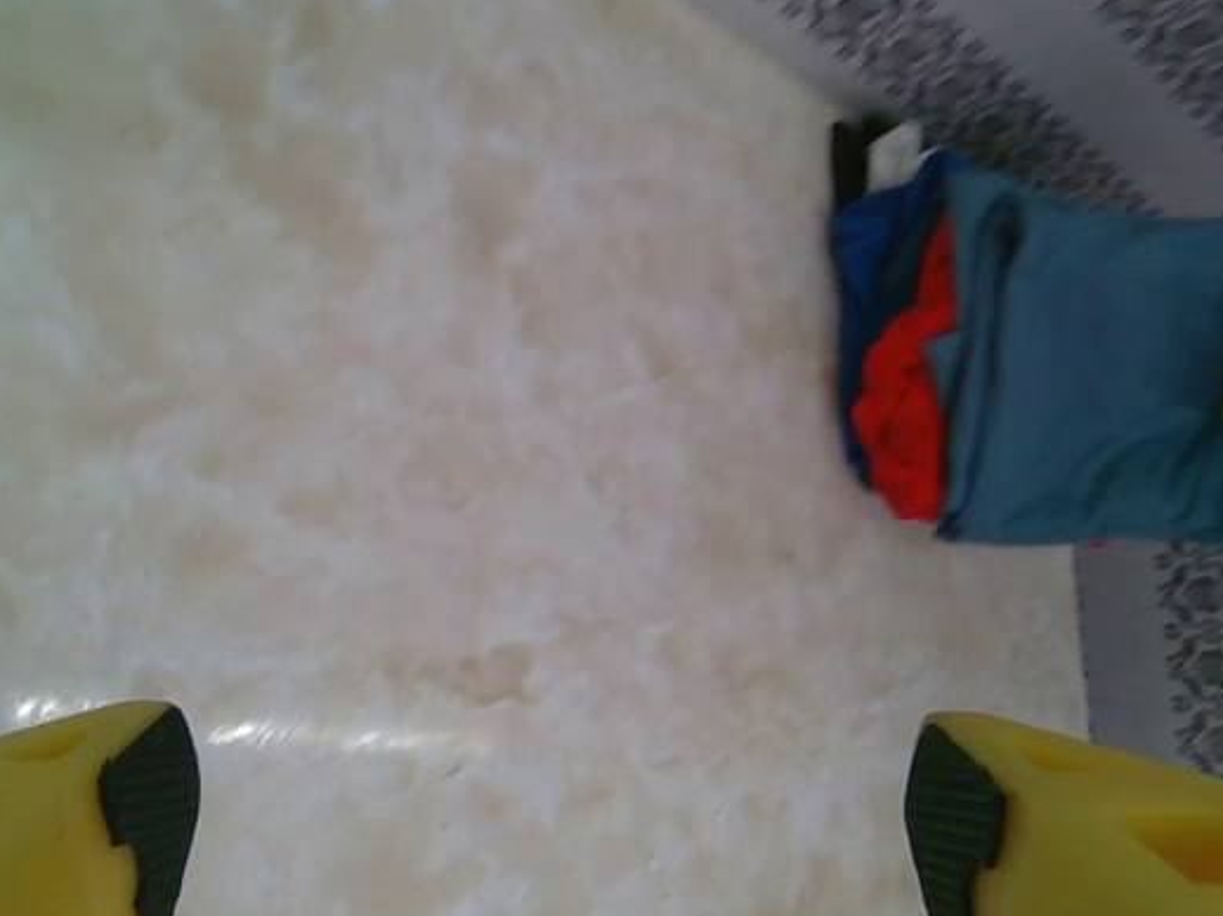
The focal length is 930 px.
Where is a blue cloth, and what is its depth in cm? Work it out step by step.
Pixel: (1113, 329)
Edge pixels: (1110, 536), (1137, 216)
Size in pixels = sqrt((1137 - 1110)**2 + (536 - 216)**2) = 321 px
True size ~ 20.3 cm
Depth = focal length * true size / size in pixels = 930 * 20.3 / 321 = 58.8 cm
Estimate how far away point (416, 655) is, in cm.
38.7
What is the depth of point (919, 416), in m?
0.557
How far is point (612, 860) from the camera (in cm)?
42.7
